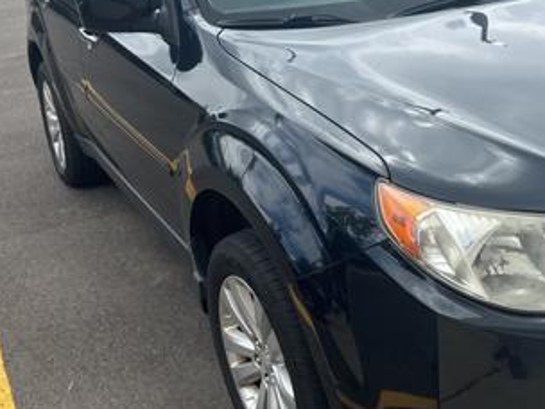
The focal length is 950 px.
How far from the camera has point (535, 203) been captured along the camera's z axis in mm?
2037

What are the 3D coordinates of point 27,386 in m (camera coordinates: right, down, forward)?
(-0.89, 0.66, 3.58)

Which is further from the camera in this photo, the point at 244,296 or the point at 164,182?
the point at 164,182

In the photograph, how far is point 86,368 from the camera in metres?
3.67

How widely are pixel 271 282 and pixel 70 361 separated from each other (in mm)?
1507

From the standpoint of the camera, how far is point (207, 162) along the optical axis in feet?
9.28

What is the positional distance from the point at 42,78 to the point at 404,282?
3.93m

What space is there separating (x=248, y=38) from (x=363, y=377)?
120 centimetres

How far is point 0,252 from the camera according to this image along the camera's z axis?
4.81 meters

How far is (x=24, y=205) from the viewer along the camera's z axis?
542 cm

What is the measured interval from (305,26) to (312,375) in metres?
1.17

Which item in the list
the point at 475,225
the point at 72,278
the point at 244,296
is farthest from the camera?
the point at 72,278

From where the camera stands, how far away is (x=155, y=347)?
12.4ft

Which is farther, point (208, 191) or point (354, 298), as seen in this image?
point (208, 191)

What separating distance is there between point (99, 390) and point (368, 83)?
1.64 metres

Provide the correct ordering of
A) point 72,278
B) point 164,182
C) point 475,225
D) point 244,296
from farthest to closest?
point 72,278 → point 164,182 → point 244,296 → point 475,225

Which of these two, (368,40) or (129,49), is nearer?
(368,40)

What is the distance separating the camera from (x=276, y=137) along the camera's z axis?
2.51 metres

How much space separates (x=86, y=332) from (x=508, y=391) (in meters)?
2.30

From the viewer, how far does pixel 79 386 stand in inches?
140

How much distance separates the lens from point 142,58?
342cm

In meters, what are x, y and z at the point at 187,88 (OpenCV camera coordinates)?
(-0.27, -0.37, 3.04)

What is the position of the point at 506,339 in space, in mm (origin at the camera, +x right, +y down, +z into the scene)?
(490, 284, 1979)
